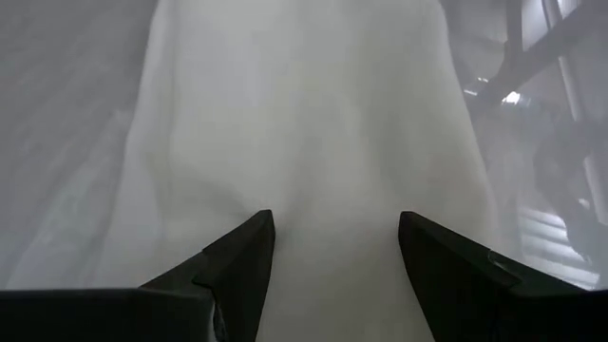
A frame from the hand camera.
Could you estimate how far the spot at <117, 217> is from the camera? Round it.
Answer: Somewhere near 11 cm.
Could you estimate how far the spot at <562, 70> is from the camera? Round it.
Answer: Somewhere near 19 cm.
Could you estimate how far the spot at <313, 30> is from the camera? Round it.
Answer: Somewhere near 15 cm.
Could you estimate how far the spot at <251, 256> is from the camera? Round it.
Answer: Somewhere near 8 cm.
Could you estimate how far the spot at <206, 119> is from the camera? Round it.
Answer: Somewhere near 12 cm.
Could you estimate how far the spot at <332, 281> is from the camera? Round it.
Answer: Somewhere near 12 cm.
